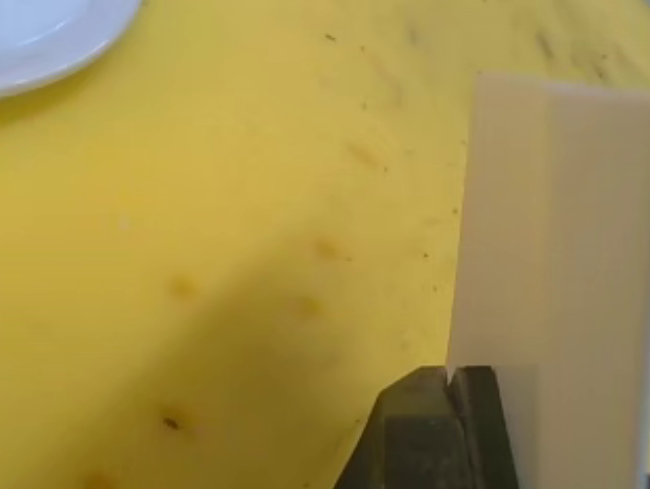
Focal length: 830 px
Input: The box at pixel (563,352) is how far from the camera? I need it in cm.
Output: Approximately 6.2 cm
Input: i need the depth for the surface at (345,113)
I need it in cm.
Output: Approximately 18.9 cm
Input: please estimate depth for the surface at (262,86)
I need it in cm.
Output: Approximately 17.9 cm
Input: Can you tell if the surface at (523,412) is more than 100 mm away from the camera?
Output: No
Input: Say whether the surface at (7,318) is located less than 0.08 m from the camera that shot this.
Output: No
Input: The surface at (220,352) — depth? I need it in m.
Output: Approximately 0.128 m
